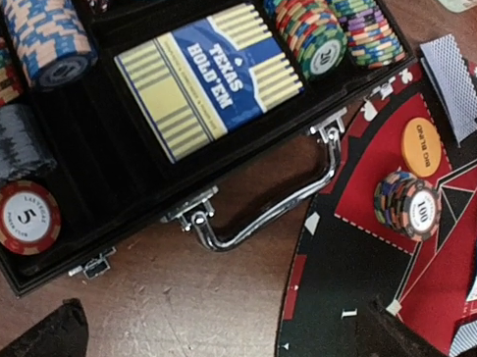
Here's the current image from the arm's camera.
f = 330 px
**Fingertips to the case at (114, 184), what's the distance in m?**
0.096 m

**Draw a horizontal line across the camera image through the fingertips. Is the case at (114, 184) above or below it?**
above

